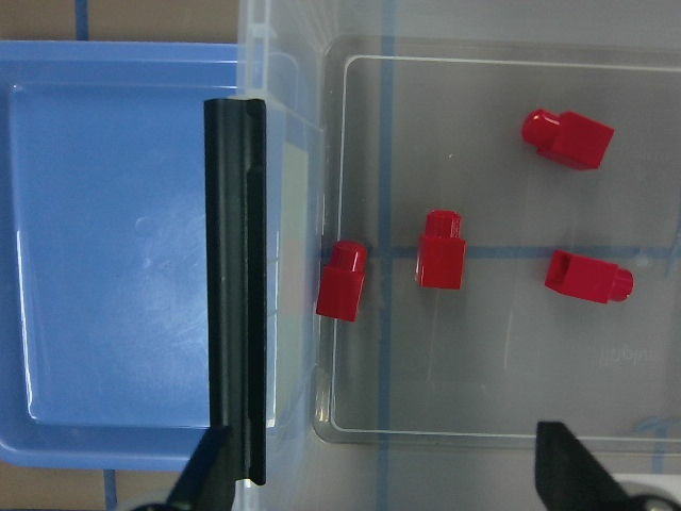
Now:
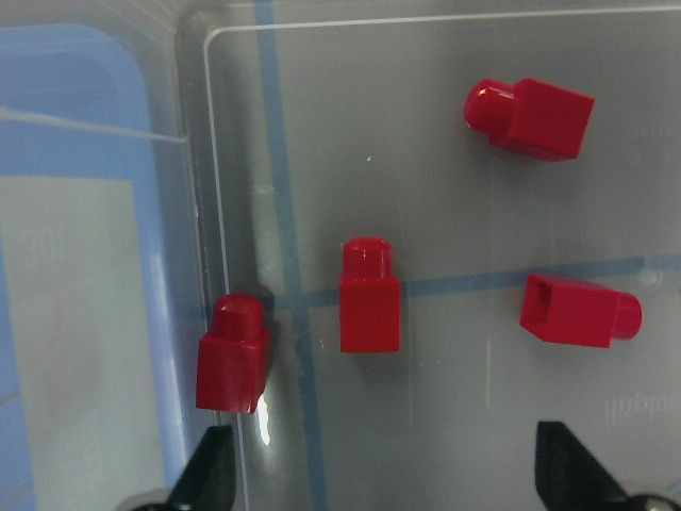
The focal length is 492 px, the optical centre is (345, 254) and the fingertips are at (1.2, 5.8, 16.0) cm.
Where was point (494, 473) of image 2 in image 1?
[513, 391]
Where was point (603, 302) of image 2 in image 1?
[605, 272]
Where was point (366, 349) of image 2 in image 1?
[438, 285]
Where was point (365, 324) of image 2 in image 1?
[438, 267]
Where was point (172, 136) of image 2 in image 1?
[318, 127]
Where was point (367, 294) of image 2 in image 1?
[442, 247]
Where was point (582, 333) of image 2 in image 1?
[588, 291]
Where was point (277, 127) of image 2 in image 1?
[387, 127]
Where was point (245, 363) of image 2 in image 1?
[353, 286]
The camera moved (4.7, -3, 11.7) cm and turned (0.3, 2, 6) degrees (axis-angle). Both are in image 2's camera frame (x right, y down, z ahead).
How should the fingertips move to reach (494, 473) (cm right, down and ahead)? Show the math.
In image 1: (513, 391)
Lens distortion: small
Corrected for the turn = (513, 391) rotated by (-0.3, -2, -6) degrees = (508, 375)
Disparity in y = 375 − 473 = -98 px
Pixels from centre = 375 − 254 = 121 px
Depth = (focal length × move down − pixels from centre × move ahead) / disparity = (492 × (-3) − 121 × 11.7) / (-98) = (-1476 − 1415.7) / (-98) = -2891.7 / (-98) = 29.5 cm
Right of the camera = (x − centre x) × depth / focal length = (494 − 345) × 29.5 / 492 = 8.9 cm
Down from the camera = (y − centre y) × depth / focal length = (473 − 254) × 29.5 / 492 = 13.1 cm
From the fingertips = (right, down, depth) − fingertips = (8.9, 13.1, 29.5) − (1.2, 5.8, 16.0) = (7.7, 7.3, 13.5) cm
Between the fingers? no
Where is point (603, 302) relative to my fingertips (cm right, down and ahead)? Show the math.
In image 1: (605, 272)
Lens distortion: small
Corrected for the turn = (605, 272) rotated by (-0.3, -2, -6) degrees = (584, 248)
Disparity in y = 248 − 302 = -54 px
Pixels from centre = 248 − 254 = -6 px
Depth = (focal length × move down − pixels from centre × move ahead) / disparity = (492 × (-3) − (-6) × 11.7) / (-54) = (-1476 − (-70.2)) / (-54) = -1405.8 / (-54) = 26.0 cm
Right of the camera = (x − centre x) × depth / focal length = (603 − 345) × 26.0 / 492 = 13.6 cm
Down from the camera = (y − centre y) × depth / focal length = (302 − 254) × 26.0 / 492 = 2.5 cm
From the fingertips = (right, down, depth) − fingertips = (13.6, 2.5, 26.0) − (1.2, 5.8, 16.0) = (12.4, -3.3, 10.0) cm
Between the fingers? no
